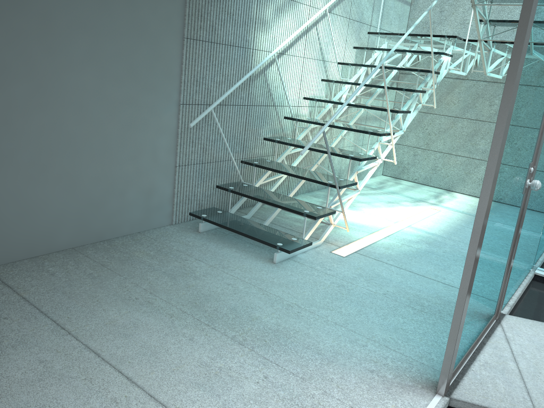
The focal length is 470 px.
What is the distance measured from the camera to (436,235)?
11.8 ft

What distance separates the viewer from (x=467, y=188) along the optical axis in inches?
202

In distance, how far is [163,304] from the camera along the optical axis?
2.13 meters

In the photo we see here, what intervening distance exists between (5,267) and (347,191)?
3.17 meters

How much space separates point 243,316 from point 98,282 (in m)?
0.74

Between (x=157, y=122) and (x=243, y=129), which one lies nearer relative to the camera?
(x=157, y=122)

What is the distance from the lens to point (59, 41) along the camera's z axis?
2310 millimetres

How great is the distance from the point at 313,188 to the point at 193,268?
2.18 metres

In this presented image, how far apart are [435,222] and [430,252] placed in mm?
805

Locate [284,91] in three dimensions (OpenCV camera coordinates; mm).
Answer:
(97, -750, 3657)

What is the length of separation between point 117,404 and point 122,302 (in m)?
0.66

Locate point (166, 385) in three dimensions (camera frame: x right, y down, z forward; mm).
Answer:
(-359, 674, 1605)

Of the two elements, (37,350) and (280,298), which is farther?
(280,298)

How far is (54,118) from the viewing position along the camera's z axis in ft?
7.81

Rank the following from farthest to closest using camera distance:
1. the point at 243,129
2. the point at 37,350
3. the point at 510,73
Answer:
the point at 243,129, the point at 37,350, the point at 510,73

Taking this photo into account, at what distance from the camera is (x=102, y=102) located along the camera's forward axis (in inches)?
101

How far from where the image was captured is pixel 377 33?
437 centimetres

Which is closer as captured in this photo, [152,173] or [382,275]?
[382,275]

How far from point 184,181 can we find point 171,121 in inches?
16.9

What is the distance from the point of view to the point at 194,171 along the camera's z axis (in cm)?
322

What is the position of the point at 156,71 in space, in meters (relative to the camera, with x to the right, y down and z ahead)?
(-0.68, -0.69, 2.80)

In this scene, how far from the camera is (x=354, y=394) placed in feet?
5.46

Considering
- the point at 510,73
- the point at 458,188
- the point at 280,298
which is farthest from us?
the point at 458,188
